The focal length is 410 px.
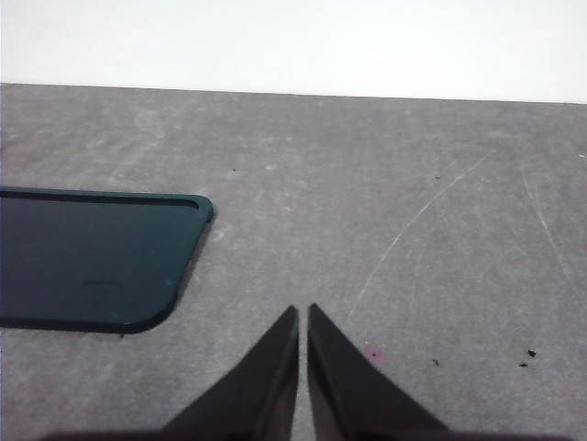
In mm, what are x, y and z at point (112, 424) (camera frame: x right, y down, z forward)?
(-97, 105, 213)

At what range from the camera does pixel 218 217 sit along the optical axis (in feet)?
1.24

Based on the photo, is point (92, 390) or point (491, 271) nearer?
point (92, 390)

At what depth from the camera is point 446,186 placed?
1.436 ft

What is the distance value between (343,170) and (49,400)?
336 millimetres

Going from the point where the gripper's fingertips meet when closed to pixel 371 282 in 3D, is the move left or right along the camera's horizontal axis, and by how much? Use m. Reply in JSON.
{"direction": "right", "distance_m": 0.051}

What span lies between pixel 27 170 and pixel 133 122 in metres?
0.16

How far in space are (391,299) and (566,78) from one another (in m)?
0.57

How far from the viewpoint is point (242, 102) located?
649 millimetres

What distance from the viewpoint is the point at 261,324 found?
0.891ft

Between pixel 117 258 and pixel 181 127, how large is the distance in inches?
11.05

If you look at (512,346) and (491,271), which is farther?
(491,271)

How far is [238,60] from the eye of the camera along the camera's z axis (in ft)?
2.15

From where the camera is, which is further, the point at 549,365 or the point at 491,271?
the point at 491,271

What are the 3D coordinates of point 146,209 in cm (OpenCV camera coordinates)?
(-14.1, -0.9, 37.9)

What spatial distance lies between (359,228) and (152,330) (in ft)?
0.62

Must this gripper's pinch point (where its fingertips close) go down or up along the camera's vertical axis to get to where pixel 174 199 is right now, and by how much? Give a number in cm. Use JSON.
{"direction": "up", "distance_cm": 4.8}

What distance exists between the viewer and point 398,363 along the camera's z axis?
0.25 meters

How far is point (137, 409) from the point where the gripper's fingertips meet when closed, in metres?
0.15

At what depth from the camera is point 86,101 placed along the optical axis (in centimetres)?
63.1

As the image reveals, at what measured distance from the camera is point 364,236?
0.36 m

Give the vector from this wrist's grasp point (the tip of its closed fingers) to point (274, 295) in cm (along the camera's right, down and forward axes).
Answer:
(-2.0, 2.5, 17.1)

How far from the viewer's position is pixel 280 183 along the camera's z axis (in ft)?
1.42

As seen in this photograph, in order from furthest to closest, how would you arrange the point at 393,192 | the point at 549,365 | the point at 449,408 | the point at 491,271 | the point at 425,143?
the point at 425,143 > the point at 393,192 > the point at 491,271 > the point at 549,365 > the point at 449,408

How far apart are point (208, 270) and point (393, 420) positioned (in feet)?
0.86

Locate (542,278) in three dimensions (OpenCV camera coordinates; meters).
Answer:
(0.184, 0.045, 0.317)

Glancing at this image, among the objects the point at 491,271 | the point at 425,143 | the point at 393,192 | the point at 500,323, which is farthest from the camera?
the point at 425,143
